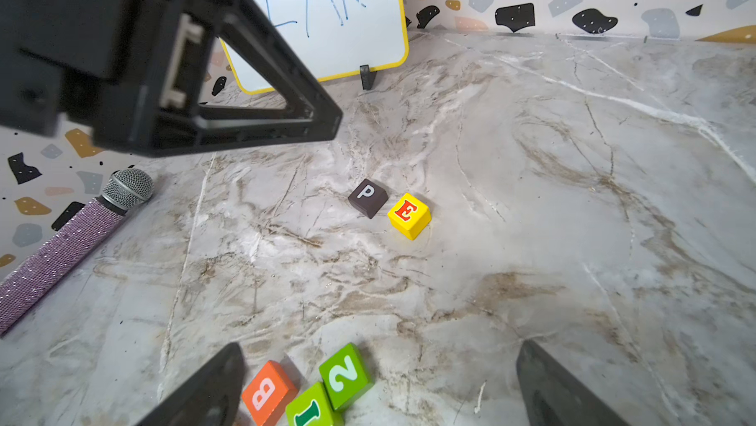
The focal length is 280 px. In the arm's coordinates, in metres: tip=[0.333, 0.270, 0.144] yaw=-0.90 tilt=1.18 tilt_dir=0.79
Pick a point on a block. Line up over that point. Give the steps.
Block: at (271, 390)
Going straight down, the gripper lands at: (434, 404)
Gap right in the picture ≈ -0.118 m
Gap up in the picture ≈ 0.008 m
Picture right, in the arm's axes = (cos(yaw), sin(yaw)) = (cos(-0.90), sin(-0.90)) = (0.622, -0.783)
Picture up, in the arm's axes = (-sin(yaw), cos(yaw)) = (0.783, 0.622)
Move = gap right · picture right + gap up · picture up = -0.118 · (0.622, -0.783) + 0.008 · (0.783, 0.622) = (-0.067, 0.097) m
Goal = tip + move = (0.333, 0.270) + (-0.067, 0.097) = (0.266, 0.367) m
Length of the move = √((-0.067)² + 0.097²) = 0.118 m
Already lined up (within 0.02 m)? 0.118 ≥ 0.02, so no
